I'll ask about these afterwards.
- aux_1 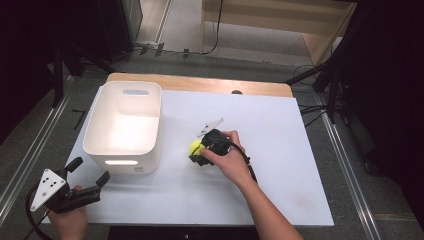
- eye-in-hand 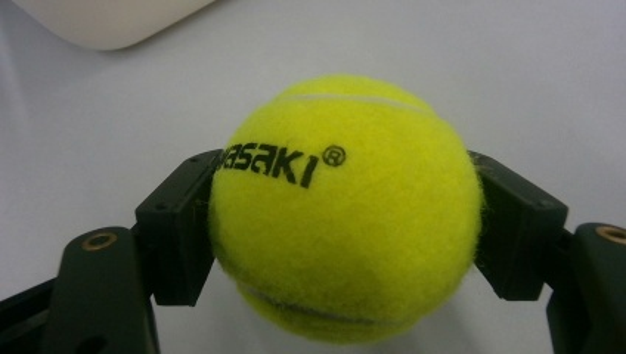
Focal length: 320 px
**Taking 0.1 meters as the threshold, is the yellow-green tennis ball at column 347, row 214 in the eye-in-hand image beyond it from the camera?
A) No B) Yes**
A

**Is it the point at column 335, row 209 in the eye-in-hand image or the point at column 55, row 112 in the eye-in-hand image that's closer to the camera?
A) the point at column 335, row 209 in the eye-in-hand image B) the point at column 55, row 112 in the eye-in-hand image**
A

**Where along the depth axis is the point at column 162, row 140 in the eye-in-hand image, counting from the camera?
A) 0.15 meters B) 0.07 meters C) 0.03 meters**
A

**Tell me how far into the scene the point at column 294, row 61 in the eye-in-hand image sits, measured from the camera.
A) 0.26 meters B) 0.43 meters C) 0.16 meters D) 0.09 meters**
C

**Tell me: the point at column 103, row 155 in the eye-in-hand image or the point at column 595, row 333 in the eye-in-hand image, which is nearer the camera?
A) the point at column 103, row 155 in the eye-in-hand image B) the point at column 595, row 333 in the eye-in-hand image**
B

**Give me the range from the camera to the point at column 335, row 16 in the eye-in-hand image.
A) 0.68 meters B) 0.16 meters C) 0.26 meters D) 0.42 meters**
B

